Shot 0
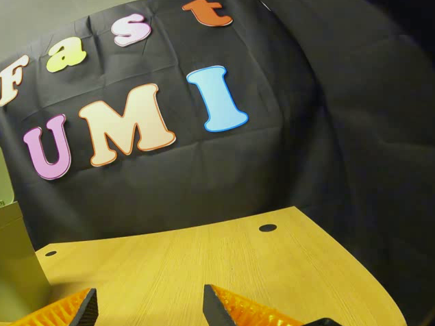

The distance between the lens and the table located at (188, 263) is fifty centimetres.
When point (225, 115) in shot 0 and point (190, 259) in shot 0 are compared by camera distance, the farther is point (225, 115) in shot 0.
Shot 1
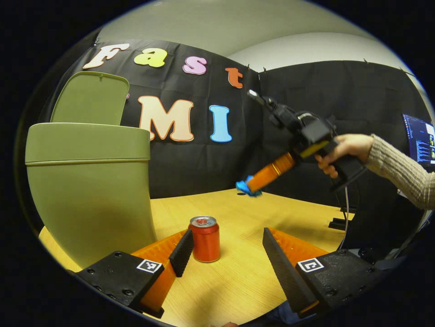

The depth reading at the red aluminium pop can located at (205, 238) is twenty centimetres.
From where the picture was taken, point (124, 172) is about fifteen centimetres away.
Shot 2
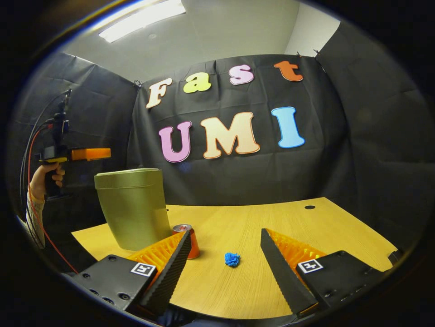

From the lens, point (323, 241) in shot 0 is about fifty centimetres away.
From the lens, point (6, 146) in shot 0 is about eighty-two centimetres away.
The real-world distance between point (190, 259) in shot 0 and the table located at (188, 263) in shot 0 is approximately three centimetres.
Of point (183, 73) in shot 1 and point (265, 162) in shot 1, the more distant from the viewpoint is point (265, 162) in shot 1.
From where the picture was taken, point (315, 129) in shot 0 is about eighty-four centimetres away.
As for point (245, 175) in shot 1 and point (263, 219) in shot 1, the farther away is point (245, 175) in shot 1.
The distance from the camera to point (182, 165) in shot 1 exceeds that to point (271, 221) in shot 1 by thirty-seven centimetres.
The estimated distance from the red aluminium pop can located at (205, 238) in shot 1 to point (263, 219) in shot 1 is thirty centimetres.
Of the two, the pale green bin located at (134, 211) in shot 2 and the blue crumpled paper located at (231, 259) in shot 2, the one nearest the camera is the blue crumpled paper.
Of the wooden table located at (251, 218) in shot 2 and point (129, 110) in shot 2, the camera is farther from point (129, 110) in shot 2.
